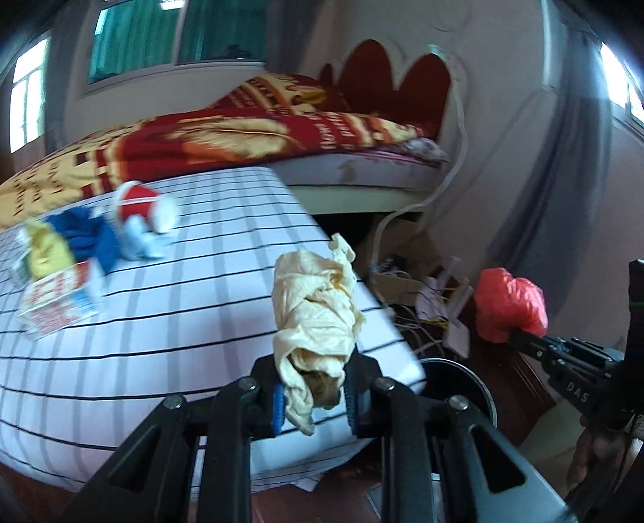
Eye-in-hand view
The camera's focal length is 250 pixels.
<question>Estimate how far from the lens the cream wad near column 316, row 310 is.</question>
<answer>9.7 cm</answer>
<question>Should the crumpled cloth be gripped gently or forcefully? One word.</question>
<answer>Gently</answer>
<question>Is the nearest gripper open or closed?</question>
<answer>It is closed around a crumpled cream wad.</answer>
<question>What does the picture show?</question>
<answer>A gripper holds a crumpled cream wad beside a checked cloth-covered surface with a few items on it, with a bed with a red and yellow cover behind and another gripper holding a red wad at the right.</answer>
